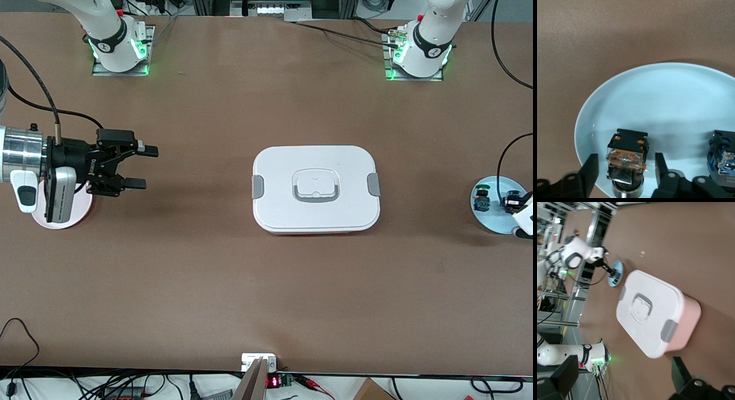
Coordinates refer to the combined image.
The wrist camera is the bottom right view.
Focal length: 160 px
[INFO] 3D distance between the surface at column 597, row 251 and the box near column 650, row 319: 568 mm
[INFO] the surface at column 598, row 386 / the surface at column 707, row 216 distance: 1119 mm
[INFO] camera range to the surface at column 671, row 322: 458 mm
[INFO] the surface at column 582, row 357 / the surface at column 651, row 282 distance: 703 mm
[INFO] the surface at column 582, row 357 depth beyond the surface at column 709, row 344: 472 mm
[INFO] the box near column 650, row 319 range from camera: 531 mm
[INFO] est. distance the surface at column 709, row 344 to the surface at column 671, row 322: 162 mm
[INFO] farther one between the surface at column 707, row 216 and the surface at column 597, row 251: the surface at column 597, row 251
